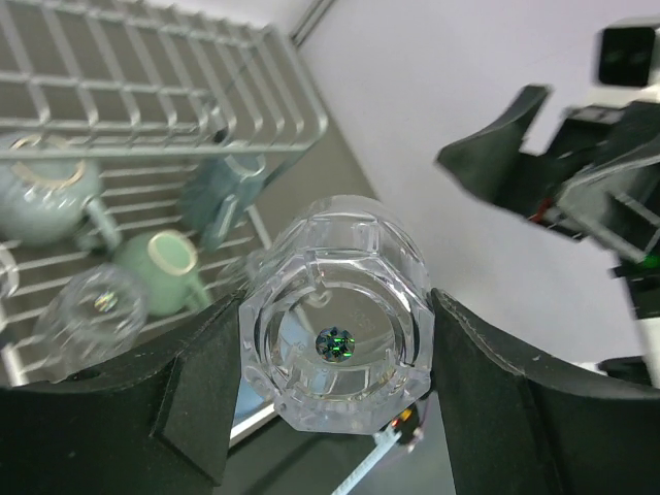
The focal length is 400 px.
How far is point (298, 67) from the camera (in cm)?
45.2
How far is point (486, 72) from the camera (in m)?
0.739
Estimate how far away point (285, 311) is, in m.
0.129
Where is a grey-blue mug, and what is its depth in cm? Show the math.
Location: (225, 185)
Endpoints: (194, 172), (244, 210)
Size in pixels = √((244 − 194)² + (210 − 172)²) = 63 px
Real size ≈ 7.2 cm
Depth = focal length × real size / size in pixels = 400 × 7.2 / 63 = 45.7 cm
